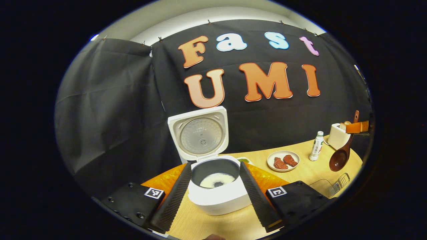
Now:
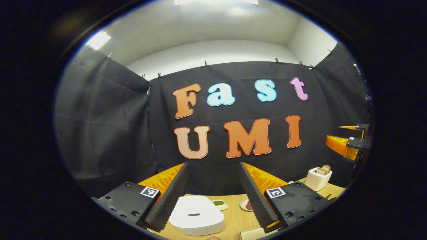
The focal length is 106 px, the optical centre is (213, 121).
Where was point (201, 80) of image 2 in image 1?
[207, 33]
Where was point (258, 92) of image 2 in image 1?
[269, 41]
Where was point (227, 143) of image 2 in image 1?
[245, 84]
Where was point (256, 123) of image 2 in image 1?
[273, 65]
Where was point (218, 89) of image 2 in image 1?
[227, 38]
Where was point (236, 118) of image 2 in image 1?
[251, 61]
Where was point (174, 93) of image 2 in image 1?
[179, 47]
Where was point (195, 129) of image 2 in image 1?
[208, 74]
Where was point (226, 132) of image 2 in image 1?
[242, 73]
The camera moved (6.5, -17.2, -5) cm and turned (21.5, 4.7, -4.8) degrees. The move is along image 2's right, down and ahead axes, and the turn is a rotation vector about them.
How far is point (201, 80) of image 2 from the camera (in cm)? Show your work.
Match in image 1: (207, 33)
Lens distortion: too large to triangulate
Estimated depth ~ 97.6 cm
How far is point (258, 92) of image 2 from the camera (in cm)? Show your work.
Match in image 1: (269, 41)
Lens distortion: too large to triangulate
Estimated depth ~ 78.6 cm
